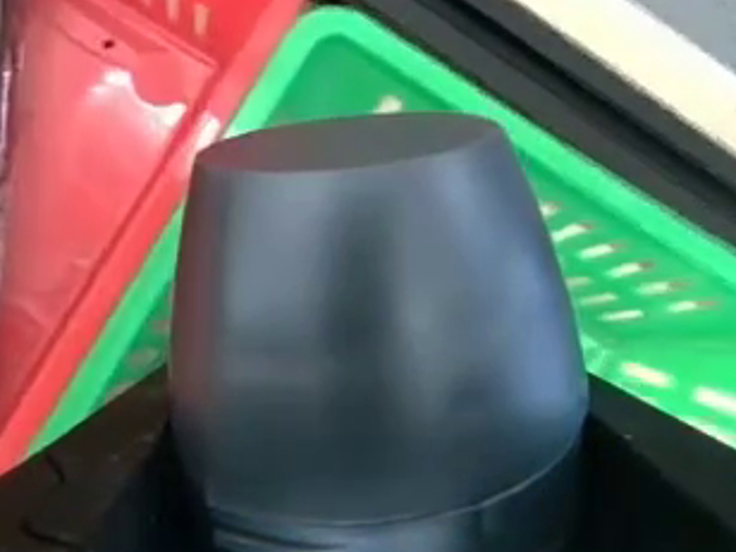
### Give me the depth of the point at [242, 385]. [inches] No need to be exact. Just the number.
3

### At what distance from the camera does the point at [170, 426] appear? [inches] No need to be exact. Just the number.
3

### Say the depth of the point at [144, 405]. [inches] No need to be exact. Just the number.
3

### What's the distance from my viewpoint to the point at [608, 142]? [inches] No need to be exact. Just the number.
7

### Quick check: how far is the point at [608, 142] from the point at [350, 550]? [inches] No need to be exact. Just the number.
6

